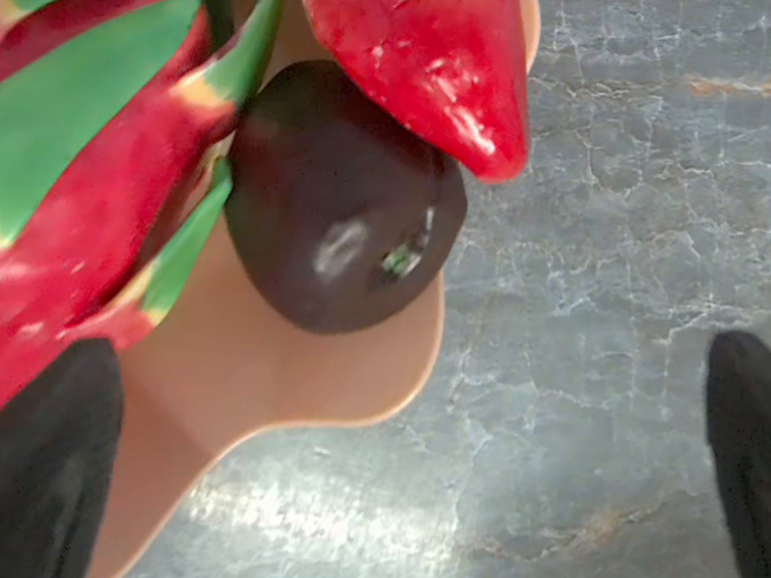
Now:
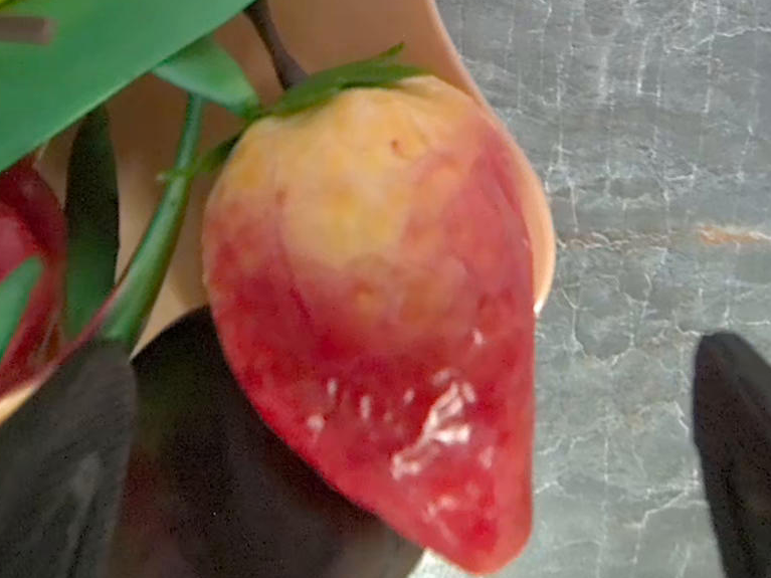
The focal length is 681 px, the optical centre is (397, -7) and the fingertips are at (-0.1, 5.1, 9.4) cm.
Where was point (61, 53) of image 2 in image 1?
out of view
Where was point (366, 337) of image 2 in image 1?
out of view
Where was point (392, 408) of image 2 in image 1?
[423, 33]
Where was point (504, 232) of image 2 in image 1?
out of view
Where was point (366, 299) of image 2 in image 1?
out of view
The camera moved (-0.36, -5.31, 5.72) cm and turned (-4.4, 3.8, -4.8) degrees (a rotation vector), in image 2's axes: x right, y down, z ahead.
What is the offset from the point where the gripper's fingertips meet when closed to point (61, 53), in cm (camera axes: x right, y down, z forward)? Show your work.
Match in image 1: out of view, so can't triangulate
Depth by eye ≈ 10.1 cm
Right of the camera = (x - centre x) * depth / focal length = (61 - 397) * 10.1 / 681 = -5.0 cm
Down from the camera = (y - centre y) * depth / focal length = (53 - (-7)) * 10.1 / 681 = 0.9 cm
From the fingertips = (right, down, depth) - fingertips = (-5.0, 0.9, 10.1) - (-0.1, 5.1, 9.4) = (-4.9, -4.2, 0.7) cm
Between the fingers? no
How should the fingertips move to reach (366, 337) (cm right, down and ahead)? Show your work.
Match in image 1: out of view, so can't triangulate
Depth by eye ≈ 8.7 cm
Right of the camera ≈ -0.4 cm
Down from the camera ≈ 4.1 cm
From the fingertips = (right, down, depth) - fingertips = (-0.4, 4.1, 8.7) - (-0.1, 5.1, 9.4) = (-0.3, -1.0, -0.7) cm
Between the fingers? maybe
